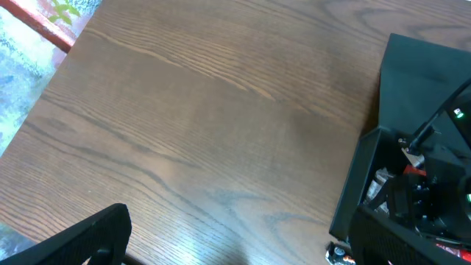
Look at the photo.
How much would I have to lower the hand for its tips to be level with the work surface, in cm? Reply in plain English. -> The fingertips are 35.7 centimeters off the work surface.
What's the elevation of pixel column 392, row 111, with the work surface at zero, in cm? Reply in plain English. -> Relative to the work surface, the height of pixel column 392, row 111 is 6.3 centimeters.
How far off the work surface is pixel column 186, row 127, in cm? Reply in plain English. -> Relative to the work surface, the height of pixel column 186, row 127 is 0.0 centimeters.
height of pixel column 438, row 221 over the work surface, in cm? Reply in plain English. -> Measured up from the work surface, pixel column 438, row 221 is at 17.2 centimeters.
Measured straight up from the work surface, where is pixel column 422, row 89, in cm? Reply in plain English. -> Measured up from the work surface, pixel column 422, row 89 is at 2.4 centimeters.
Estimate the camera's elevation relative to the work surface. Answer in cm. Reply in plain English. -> The camera is 45.7 centimeters above the work surface.
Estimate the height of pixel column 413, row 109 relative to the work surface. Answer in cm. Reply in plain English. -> Pixel column 413, row 109 is 5.4 centimeters above the work surface.
